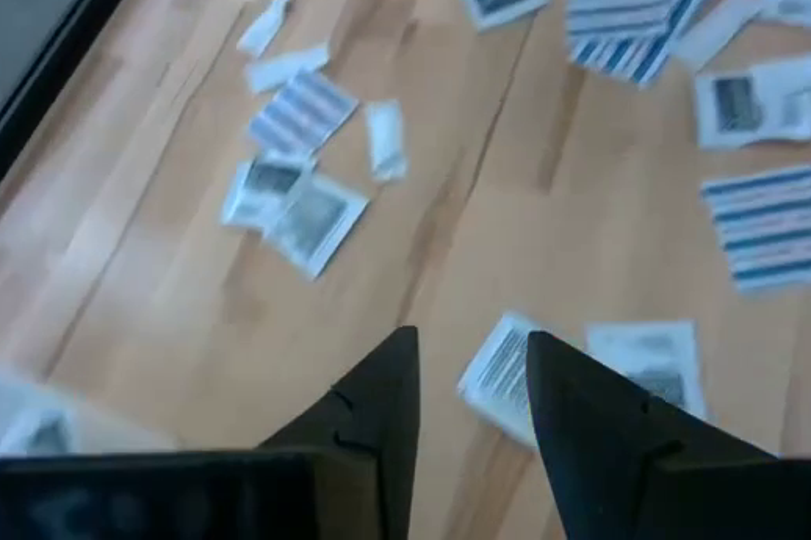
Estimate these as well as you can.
If you tore the picture into two strips with a vertical tear separating the blue-striped strip at <749, 243> from the thin white packet at <384, 111>, which strip would the blue-striped strip at <749, 243> be on, the left or right strip?
[A] right [B] left
=> A
Suppose the image were accidentally flipped horizontally. Would the thin white packet at <384, 111> then show up to the left or right of the blue-striped strip at <749, 243>?
[A] left [B] right
=> B
